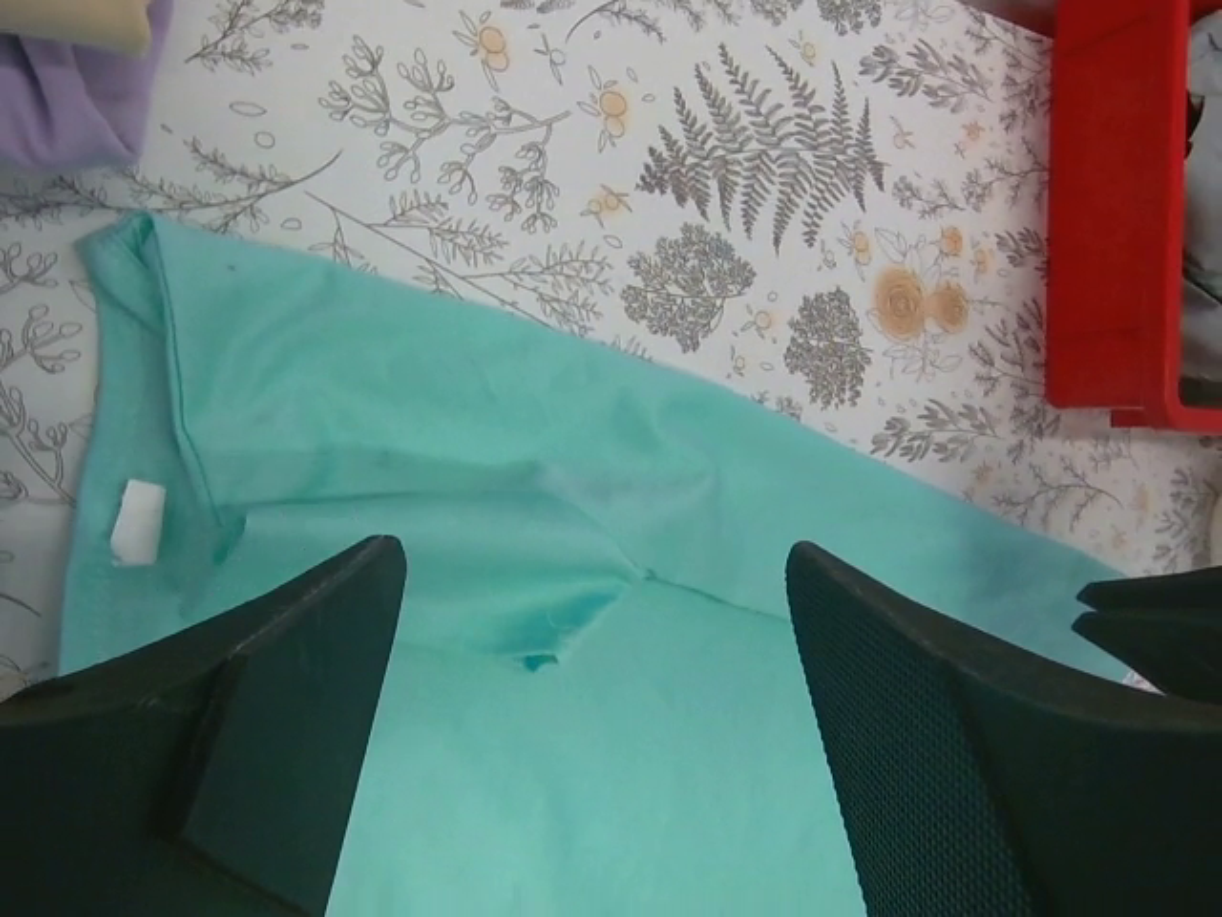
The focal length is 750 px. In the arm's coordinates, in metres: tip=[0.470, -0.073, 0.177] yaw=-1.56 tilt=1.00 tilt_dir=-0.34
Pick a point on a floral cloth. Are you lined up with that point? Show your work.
Floral cloth: at (783, 199)
Where the gripper would land, going straight down: (409, 524)
Gap right in the image ≈ 0.187 m
Gap up in the image ≈ 0.159 m
Image right, in the arm's axes = (cos(yaw), sin(yaw)) = (cos(-1.56), sin(-1.56)) = (0.011, -1.000)
Image up, in the arm's axes = (-sin(yaw), cos(yaw)) = (1.000, 0.011)
Move = gap right × image right + gap up × image up = 0.187 × (0.011, -1.000) + 0.159 × (1.000, 0.011) = (0.161, -0.185) m
Goal = tip + move = (0.470, -0.073) + (0.161, -0.185) = (0.631, -0.258) m
Length of the move = √(0.161² + (-0.185)²) = 0.245 m
Lined up (within 0.02 m)? 0.245 ≥ 0.02, so no
